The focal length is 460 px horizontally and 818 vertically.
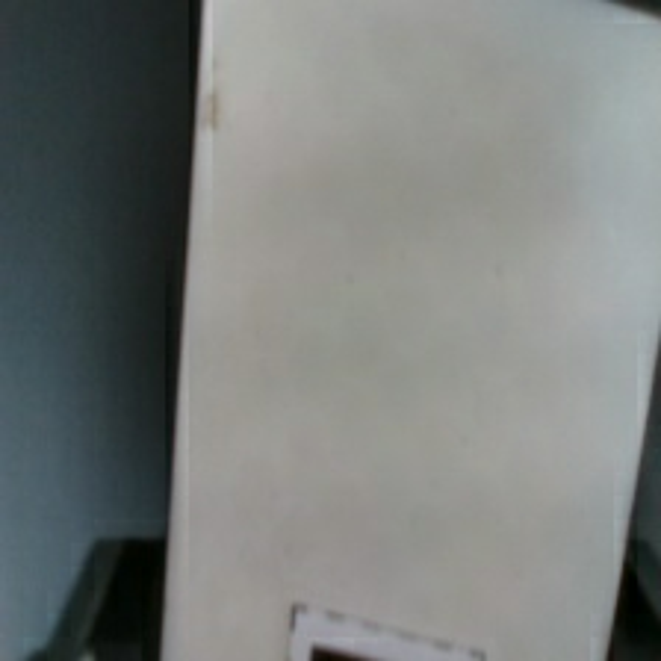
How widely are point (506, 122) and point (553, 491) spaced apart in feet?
0.09

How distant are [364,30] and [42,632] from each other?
91 mm

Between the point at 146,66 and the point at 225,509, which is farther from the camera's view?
the point at 146,66

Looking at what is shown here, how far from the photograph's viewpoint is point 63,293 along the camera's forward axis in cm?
8.7

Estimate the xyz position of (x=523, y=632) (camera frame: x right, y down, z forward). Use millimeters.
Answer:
(25, 23, 63)

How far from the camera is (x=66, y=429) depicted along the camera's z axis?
0.09m

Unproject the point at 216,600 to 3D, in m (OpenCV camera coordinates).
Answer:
(-0.016, 0.021, 0.062)

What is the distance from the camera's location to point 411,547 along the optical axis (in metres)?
0.06

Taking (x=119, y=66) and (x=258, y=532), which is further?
(x=119, y=66)

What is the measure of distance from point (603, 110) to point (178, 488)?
0.194 feet

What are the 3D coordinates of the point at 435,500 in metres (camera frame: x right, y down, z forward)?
(0.013, 0.013, 0.061)

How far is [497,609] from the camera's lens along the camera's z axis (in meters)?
0.06

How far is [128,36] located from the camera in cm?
8.3

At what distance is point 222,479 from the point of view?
0.198 ft

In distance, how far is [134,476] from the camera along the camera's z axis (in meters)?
0.09

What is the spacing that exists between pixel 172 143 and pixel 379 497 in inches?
2.09

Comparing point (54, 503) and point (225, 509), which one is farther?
point (54, 503)

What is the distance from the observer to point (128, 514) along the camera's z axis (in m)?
0.09

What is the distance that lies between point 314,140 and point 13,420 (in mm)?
71

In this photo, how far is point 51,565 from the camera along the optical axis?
92mm
